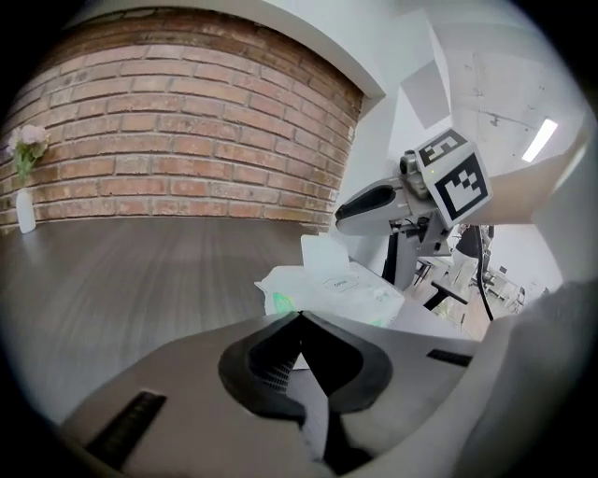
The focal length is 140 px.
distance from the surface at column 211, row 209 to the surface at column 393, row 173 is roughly 73.2 centimeters
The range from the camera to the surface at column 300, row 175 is 52.2 centimeters.
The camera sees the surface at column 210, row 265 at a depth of 20.7 centimeters.
